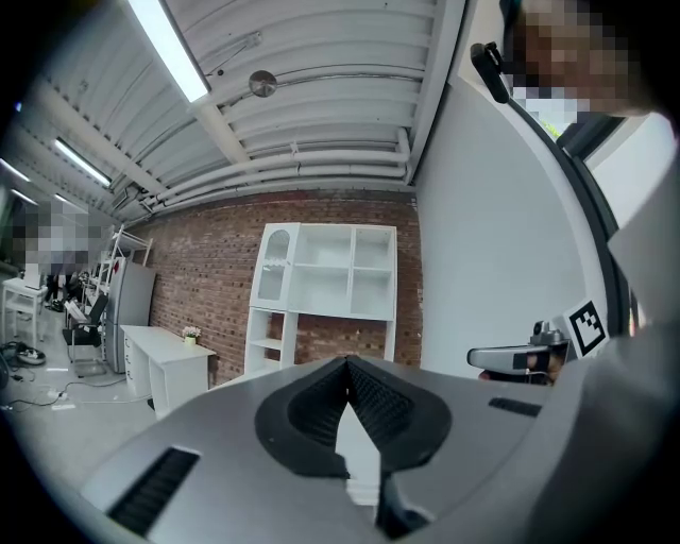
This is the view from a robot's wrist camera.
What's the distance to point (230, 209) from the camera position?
166.5 cm
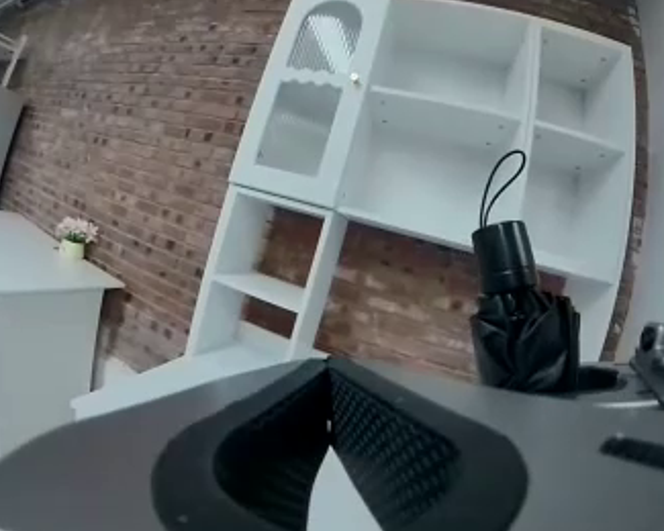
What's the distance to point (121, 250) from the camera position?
122.4 cm
